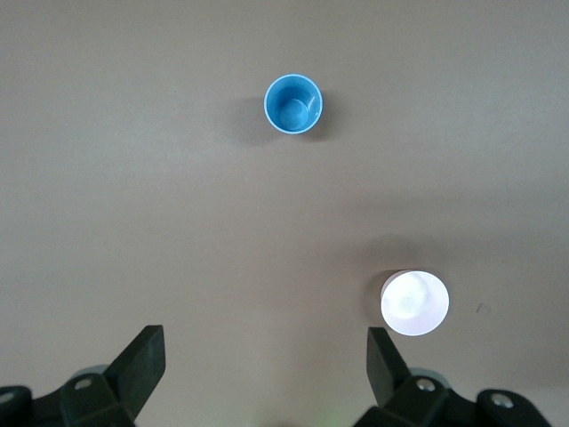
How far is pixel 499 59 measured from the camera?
1.889 feet

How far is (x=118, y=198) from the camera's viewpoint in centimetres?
61.4

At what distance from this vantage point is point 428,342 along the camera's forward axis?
655mm

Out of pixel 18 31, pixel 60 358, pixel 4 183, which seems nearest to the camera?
pixel 18 31

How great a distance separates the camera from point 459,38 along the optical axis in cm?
57.1

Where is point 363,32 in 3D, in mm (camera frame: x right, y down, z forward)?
(127, -308, 571)

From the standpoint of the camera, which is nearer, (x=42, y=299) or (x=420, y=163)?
(x=420, y=163)

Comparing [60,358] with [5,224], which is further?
[60,358]

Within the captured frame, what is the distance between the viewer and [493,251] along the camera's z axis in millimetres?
628

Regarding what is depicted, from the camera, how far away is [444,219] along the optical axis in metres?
0.619

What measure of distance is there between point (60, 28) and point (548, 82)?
2.710ft

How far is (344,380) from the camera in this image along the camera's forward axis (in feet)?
2.189

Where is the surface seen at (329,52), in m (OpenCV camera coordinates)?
(0.071, -0.277, 0.576)

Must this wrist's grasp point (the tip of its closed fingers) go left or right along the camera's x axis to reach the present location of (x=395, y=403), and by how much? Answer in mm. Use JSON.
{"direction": "right", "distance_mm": 41}

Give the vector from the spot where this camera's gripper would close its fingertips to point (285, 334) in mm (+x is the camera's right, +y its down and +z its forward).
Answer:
(8, 161, 489)

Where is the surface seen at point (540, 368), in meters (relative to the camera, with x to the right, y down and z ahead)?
(0.492, 0.293, 0.662)

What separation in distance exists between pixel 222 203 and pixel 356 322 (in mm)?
334

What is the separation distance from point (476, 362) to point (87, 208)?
78.5 centimetres

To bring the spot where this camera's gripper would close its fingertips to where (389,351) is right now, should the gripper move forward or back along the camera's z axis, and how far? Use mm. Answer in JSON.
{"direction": "back", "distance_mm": 38}

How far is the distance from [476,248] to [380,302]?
20.0 cm

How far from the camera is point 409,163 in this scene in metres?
0.603

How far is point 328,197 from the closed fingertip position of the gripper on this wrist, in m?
0.467

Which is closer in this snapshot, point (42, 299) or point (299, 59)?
point (299, 59)

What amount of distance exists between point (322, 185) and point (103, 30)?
17.75 inches

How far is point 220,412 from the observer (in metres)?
0.679

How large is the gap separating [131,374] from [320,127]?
0.532 metres

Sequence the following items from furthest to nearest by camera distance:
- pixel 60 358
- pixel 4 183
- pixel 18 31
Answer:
pixel 60 358 > pixel 4 183 > pixel 18 31
